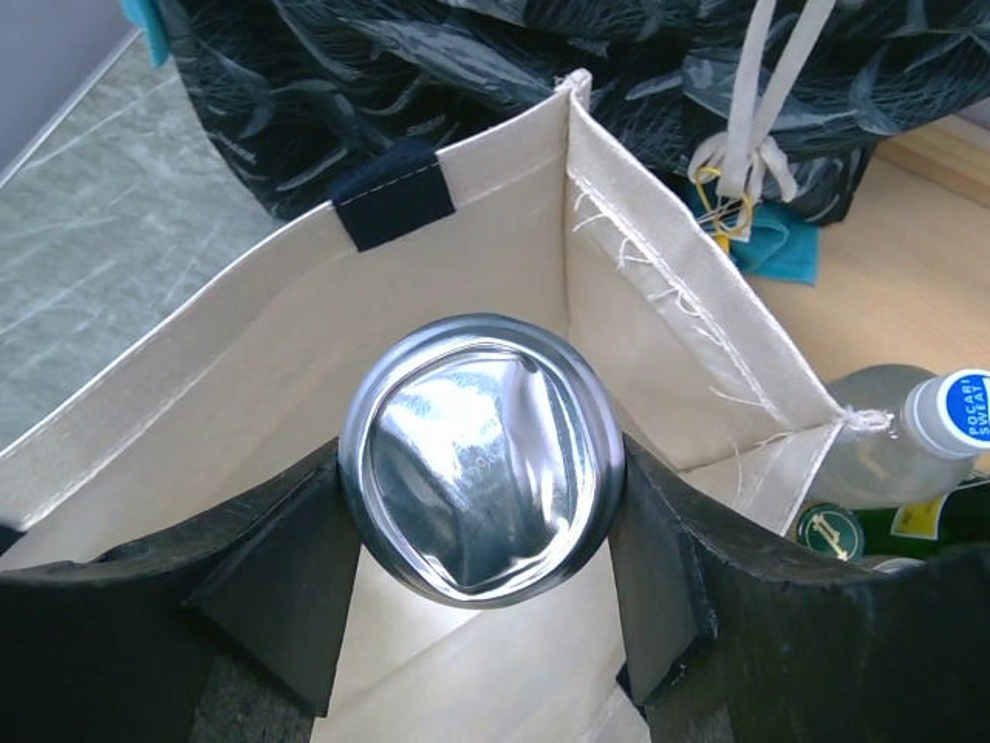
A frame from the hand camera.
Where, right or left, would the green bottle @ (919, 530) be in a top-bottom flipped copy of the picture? right
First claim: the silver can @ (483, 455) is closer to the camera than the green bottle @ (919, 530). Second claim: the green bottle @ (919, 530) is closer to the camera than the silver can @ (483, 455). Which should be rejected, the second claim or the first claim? the second claim
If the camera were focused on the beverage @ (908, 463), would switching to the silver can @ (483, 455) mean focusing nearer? yes
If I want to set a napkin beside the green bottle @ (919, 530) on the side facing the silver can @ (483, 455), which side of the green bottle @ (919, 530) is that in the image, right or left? left
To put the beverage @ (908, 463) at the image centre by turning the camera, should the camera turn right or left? right
